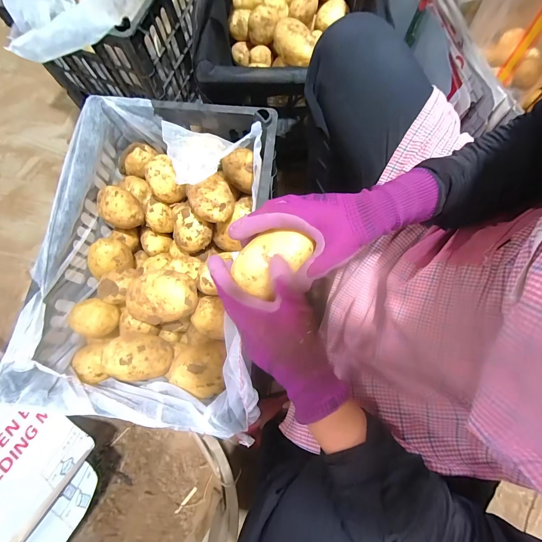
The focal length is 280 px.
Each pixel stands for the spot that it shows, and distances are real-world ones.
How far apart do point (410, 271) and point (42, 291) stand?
1.686 feet

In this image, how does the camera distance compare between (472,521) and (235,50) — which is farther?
(235,50)

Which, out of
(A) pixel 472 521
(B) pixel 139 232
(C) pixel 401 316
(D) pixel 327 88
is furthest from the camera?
(B) pixel 139 232

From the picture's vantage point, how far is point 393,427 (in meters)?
0.29

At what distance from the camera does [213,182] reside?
17.95 inches

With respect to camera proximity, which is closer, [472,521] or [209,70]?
[472,521]

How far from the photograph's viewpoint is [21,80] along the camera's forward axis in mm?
853

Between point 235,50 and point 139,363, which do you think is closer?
point 139,363

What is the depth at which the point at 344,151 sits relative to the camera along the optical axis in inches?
17.46

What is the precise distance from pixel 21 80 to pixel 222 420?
1.15 metres

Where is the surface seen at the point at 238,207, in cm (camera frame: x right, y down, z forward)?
(-5.6, -11.2, 49.6)

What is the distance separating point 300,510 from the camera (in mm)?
277

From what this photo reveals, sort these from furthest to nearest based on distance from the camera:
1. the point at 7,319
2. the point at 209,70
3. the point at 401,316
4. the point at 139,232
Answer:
the point at 7,319 → the point at 139,232 → the point at 209,70 → the point at 401,316

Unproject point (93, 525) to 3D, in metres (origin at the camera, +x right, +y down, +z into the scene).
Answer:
(-0.344, 0.492, 0.544)

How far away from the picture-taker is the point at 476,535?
20.3 cm

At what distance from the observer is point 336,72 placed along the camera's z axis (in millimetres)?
376

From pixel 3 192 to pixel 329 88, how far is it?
0.88 m

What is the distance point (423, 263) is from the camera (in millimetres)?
351

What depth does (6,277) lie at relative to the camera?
704mm

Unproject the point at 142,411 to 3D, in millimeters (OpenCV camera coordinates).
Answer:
(-168, 183, 367)

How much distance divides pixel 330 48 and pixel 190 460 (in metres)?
0.76

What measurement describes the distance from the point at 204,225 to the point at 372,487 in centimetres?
41.2

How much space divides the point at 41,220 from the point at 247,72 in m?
0.65
